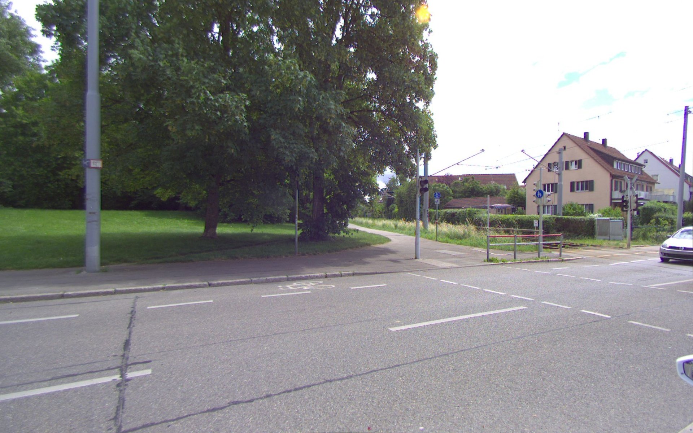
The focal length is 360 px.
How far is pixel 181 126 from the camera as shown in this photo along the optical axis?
894cm

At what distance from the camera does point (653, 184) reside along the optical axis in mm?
60309

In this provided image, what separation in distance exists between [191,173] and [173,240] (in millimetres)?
3972

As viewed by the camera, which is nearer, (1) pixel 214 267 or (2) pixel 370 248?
(1) pixel 214 267

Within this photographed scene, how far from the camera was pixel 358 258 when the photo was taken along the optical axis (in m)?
12.1

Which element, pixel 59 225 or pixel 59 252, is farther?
pixel 59 225

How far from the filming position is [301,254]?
41.3 feet

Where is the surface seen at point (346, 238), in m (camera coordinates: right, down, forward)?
(-0.15, 0.91, 17.57)

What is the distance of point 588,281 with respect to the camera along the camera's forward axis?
9.03 meters

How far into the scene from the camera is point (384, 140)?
13887mm

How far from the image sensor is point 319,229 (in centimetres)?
1707

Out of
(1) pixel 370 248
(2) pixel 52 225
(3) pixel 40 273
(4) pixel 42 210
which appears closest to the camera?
(3) pixel 40 273

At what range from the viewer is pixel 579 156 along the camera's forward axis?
45485 millimetres

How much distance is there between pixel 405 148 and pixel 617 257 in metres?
9.91

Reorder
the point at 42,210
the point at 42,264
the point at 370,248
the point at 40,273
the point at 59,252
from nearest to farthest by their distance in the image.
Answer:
the point at 40,273, the point at 42,264, the point at 59,252, the point at 370,248, the point at 42,210

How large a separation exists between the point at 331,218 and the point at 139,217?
18.9 m

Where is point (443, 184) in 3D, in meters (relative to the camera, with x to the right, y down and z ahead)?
(16.55, -5.89, 62.19)

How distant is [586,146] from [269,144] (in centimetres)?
5145

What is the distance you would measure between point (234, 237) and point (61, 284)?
908 cm

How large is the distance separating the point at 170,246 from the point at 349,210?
790cm

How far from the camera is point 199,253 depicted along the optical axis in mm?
11565

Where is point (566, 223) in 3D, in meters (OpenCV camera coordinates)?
(16.94, 0.37, 27.70)

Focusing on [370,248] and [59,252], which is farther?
[370,248]
